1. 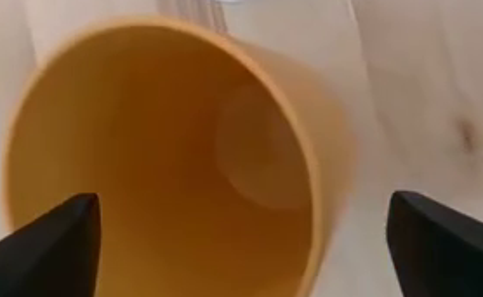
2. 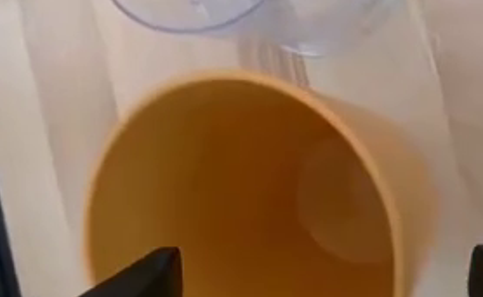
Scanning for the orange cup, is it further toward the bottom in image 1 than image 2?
No.
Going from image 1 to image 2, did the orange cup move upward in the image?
No.
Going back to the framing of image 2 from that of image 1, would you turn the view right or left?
Left.
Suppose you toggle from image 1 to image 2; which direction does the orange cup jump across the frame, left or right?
Right.
